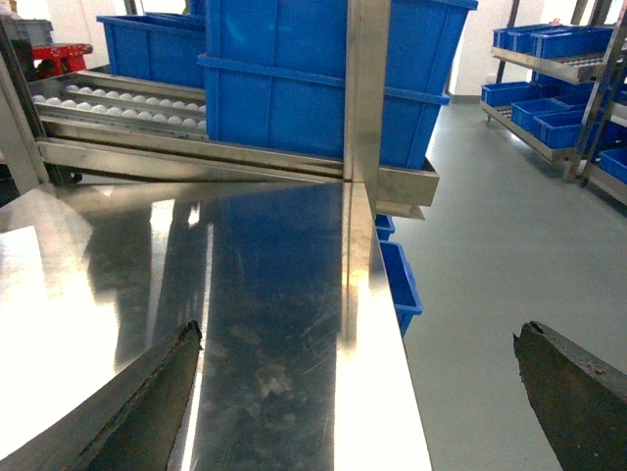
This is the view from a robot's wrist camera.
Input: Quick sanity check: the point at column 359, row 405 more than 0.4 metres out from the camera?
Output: No
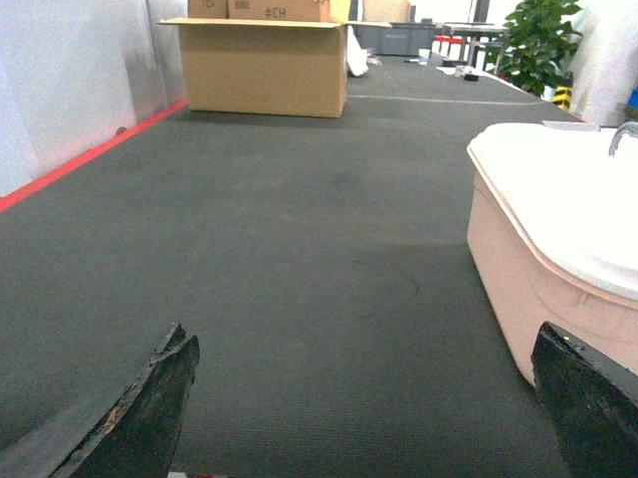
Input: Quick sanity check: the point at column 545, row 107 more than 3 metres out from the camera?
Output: No
